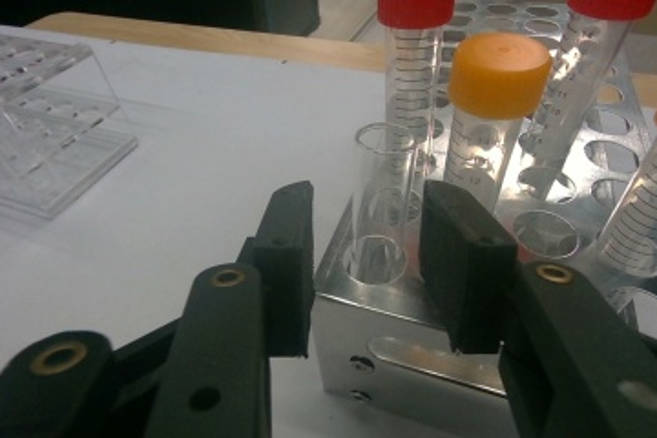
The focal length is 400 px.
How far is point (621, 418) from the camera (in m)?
0.045
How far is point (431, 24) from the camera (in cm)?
10.5
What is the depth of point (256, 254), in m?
0.077
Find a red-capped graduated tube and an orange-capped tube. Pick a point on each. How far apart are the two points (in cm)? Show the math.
Red-capped graduated tube: at (413, 19), depth ~ 10.4 cm
Orange-capped tube: at (502, 61), depth ~ 8.3 cm
Gap in the image plane ~ 2.4 cm
Depth gap = 10.4 - 8.3 = 2.1 cm
Distance = sqrt(gap in the image plane**2 + depth gap**2) = sqrt(2.4**2 + 2.1**2) = 3.2 cm
